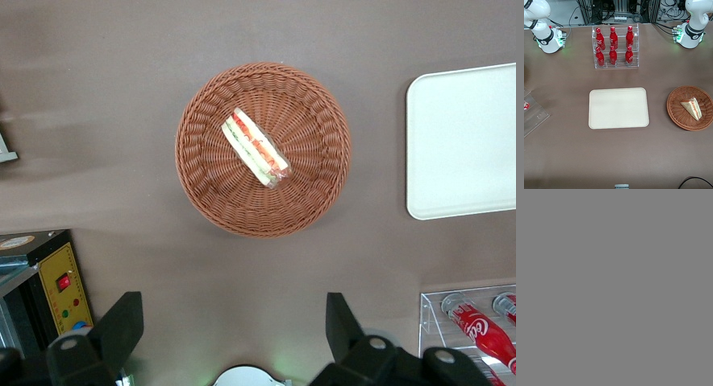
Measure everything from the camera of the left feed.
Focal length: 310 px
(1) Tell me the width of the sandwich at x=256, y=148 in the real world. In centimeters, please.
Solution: 5.4 centimeters.
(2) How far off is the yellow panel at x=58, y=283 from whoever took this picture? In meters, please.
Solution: 0.564 meters.
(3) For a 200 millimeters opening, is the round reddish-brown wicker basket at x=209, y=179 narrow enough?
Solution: No.
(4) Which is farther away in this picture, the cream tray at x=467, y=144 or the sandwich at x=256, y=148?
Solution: The cream tray.
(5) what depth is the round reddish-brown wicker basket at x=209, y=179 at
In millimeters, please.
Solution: 574 millimeters.
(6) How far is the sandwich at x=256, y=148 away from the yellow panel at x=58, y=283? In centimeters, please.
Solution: 43.8 centimeters.
